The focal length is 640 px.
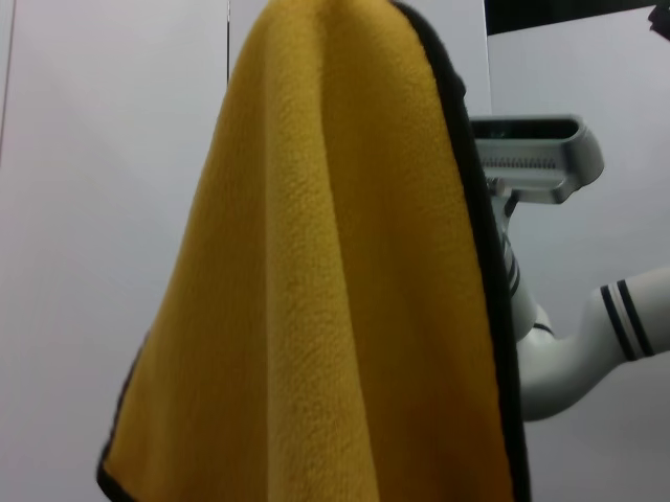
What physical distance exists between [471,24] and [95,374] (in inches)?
28.74

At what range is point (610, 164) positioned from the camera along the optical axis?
1.318 meters

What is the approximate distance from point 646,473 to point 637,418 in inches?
3.72

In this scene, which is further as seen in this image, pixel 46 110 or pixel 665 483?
pixel 665 483

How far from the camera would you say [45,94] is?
680 mm

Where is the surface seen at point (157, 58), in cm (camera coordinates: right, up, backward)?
(-23.4, 27.0, -88.2)

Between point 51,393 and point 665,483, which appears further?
point 665,483

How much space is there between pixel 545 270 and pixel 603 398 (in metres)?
0.263

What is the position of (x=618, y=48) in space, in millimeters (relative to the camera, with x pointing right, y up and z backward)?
(645, 458, -1433)

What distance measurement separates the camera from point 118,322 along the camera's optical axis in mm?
729

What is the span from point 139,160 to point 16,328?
29.8cm

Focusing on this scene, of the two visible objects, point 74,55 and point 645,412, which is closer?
point 74,55

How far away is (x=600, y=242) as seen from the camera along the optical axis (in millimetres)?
1252

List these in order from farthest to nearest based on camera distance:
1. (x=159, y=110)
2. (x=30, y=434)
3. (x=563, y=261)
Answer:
(x=563, y=261) → (x=159, y=110) → (x=30, y=434)

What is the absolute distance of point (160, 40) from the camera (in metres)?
0.897

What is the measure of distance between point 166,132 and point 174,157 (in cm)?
3.5

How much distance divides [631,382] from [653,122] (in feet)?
1.740

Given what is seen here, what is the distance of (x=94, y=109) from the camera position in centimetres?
75.1

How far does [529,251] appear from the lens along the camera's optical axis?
131.7 centimetres

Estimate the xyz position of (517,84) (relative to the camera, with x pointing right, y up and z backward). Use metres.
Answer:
(0.449, 0.403, -1.521)

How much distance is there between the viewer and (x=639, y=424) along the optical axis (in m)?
1.168

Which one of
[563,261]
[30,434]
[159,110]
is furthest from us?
[563,261]

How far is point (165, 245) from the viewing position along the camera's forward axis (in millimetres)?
839
